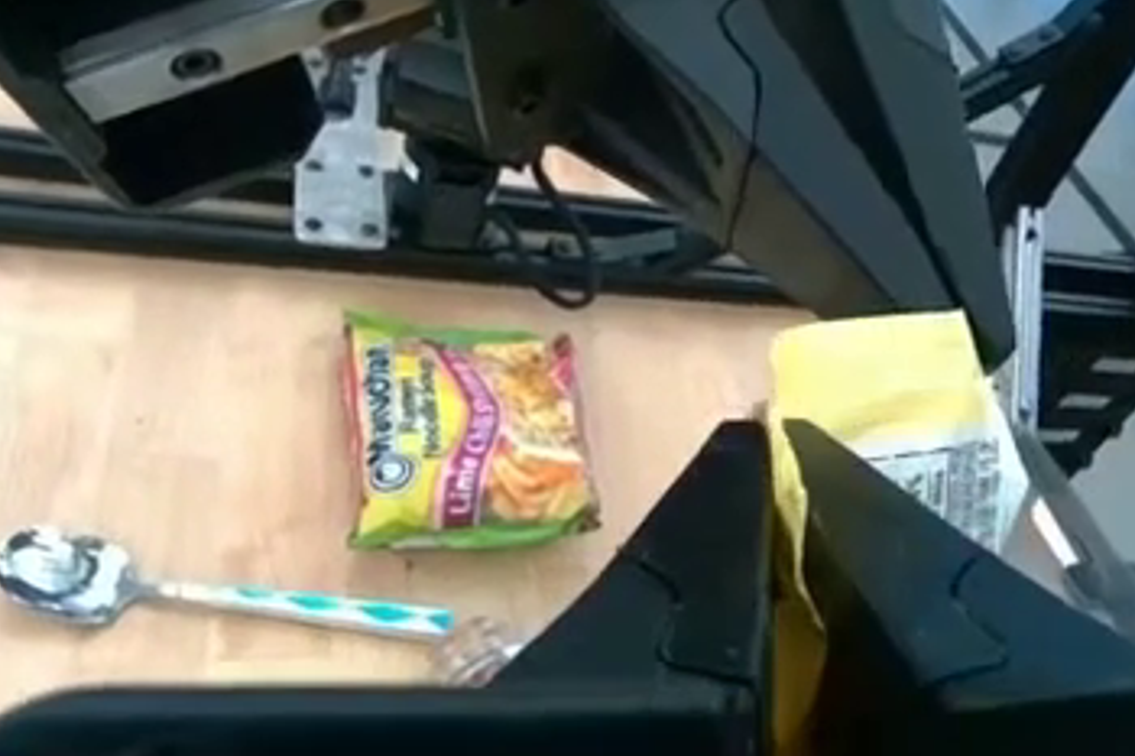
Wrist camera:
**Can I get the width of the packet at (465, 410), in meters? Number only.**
0.107

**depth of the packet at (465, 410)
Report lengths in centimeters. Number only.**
50.2

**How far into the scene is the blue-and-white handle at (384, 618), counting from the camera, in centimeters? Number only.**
44.2

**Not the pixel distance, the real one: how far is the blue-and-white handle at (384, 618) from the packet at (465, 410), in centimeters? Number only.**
10.3

